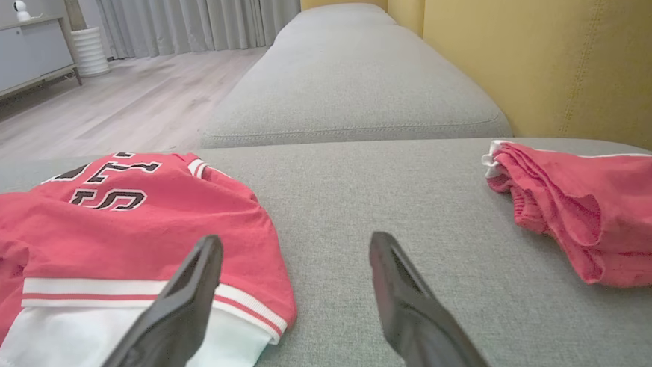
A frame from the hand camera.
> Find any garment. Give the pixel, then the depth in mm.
(95, 238), 224 mm
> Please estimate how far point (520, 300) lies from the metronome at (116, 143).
The camera can't see the metronome from here.
